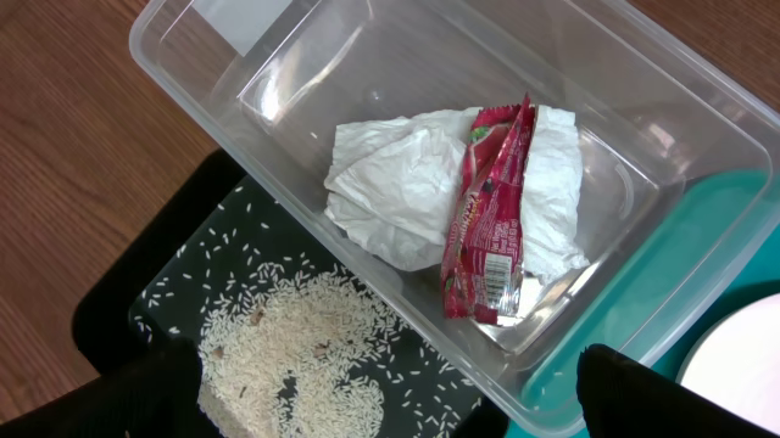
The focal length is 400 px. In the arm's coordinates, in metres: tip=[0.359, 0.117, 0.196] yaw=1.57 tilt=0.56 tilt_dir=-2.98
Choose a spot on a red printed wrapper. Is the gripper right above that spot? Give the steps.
Red printed wrapper: at (483, 250)
Going straight down, the gripper lands at: (409, 309)
Offset right in the picture: about 0.042 m
Offset up in the picture: about 0.031 m
Picture right, in the arm's axes = (cos(yaw), sin(yaw)) = (cos(1.57), sin(1.57)) = (0.001, 1.000)
Picture up, in the arm's axes = (-sin(yaw), cos(yaw)) = (-1.000, 0.001)
Move = offset right * picture right + offset up * picture up = 0.042 * (0.001, 1.000) + 0.031 * (-1.000, 0.001) = (-0.031, 0.042) m
New position = tip + move = (0.359, 0.117) + (-0.031, 0.042) = (0.328, 0.159) m
Distance to move = sqrt((-0.031)^2 + 0.042^2) = 0.052 m
Lined up (within 0.02 m)? 0.052 >= 0.02, so no
